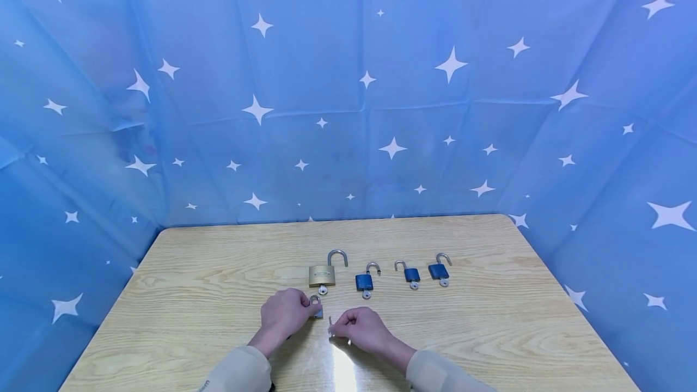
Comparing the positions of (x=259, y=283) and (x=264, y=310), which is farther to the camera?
(x=259, y=283)

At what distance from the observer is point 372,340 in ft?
1.331

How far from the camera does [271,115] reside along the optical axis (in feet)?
1.683

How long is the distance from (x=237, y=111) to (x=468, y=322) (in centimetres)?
65.5

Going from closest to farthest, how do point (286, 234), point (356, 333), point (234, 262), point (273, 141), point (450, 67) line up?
point (356, 333), point (450, 67), point (273, 141), point (234, 262), point (286, 234)

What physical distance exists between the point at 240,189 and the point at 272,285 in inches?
10.68

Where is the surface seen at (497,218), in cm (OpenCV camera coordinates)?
(44.6, 7.0, 73.3)

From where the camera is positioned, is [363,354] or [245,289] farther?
[245,289]

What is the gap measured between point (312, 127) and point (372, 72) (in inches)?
6.42

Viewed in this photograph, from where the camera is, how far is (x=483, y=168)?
0.641 meters

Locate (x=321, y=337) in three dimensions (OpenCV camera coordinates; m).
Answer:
(-0.039, 0.307, 0.502)

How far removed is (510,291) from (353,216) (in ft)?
1.361

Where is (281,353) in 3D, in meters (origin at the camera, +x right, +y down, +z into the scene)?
(-0.112, 0.329, 0.483)

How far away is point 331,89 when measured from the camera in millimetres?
486

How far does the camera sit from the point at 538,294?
0.562 meters

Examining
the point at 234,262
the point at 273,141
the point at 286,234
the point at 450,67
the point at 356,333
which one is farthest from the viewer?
the point at 286,234

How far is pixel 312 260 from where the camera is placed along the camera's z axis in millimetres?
636

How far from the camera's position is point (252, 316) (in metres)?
0.541

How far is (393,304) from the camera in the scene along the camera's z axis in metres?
0.550

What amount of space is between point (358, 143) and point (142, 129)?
0.461m

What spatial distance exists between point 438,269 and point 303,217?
0.379m

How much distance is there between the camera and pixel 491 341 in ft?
1.615

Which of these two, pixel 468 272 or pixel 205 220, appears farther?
pixel 205 220
